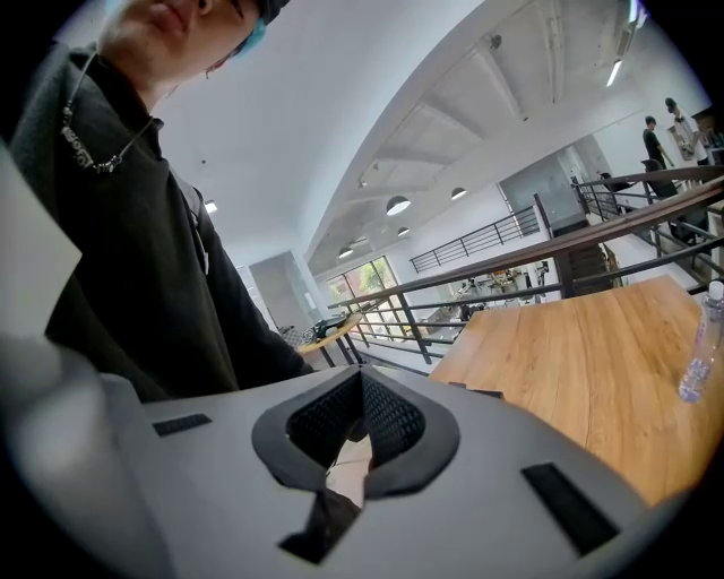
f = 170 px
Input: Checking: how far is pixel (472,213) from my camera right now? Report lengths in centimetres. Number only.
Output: 543
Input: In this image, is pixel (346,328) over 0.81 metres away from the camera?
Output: yes
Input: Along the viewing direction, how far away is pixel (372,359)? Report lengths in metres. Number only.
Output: 2.42
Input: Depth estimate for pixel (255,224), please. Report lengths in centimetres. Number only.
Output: 284
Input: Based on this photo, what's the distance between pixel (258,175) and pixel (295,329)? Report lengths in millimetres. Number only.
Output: 3806
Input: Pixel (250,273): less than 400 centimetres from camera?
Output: yes
